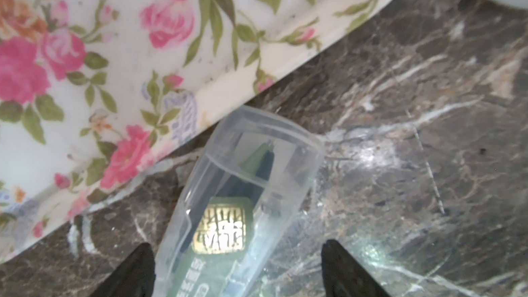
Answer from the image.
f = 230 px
### Align with the floral tray at [92, 29]: left or right?
left

### Seen from my wrist camera, is the floral tray at [92, 29] above or below my line, and how far in cm? Roughly is fine. Count down as positive.
-8

